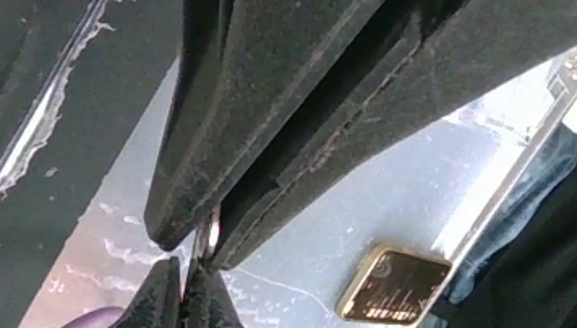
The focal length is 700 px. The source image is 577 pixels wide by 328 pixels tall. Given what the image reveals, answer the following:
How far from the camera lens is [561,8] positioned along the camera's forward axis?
71 mm

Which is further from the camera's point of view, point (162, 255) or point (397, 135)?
point (162, 255)

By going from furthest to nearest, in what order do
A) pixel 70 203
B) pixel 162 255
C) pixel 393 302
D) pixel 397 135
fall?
pixel 393 302 > pixel 162 255 > pixel 70 203 > pixel 397 135

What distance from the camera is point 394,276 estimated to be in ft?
2.005

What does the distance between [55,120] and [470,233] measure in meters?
0.473

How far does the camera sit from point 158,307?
11.2 cm

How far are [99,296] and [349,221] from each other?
0.210 meters

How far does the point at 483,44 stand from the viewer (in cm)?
7.6

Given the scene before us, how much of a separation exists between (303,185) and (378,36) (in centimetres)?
2.6

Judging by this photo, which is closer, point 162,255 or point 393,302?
point 162,255

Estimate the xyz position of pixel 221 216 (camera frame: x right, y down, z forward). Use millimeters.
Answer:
(-11, 8, 110)

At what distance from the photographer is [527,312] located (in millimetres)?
935

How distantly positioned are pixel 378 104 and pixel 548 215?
0.928m

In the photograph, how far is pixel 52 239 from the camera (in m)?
0.351

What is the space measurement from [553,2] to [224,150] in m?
0.044

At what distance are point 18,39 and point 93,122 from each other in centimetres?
5.7

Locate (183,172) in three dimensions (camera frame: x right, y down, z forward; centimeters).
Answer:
(-1.6, 0.1, 10.2)

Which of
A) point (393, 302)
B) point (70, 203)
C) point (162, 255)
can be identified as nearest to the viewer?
point (70, 203)

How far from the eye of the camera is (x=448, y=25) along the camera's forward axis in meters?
0.074

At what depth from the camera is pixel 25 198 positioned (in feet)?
1.076

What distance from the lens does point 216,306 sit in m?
0.114

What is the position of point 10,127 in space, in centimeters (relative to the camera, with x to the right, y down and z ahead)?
(-12.6, -1.7, 30.8)
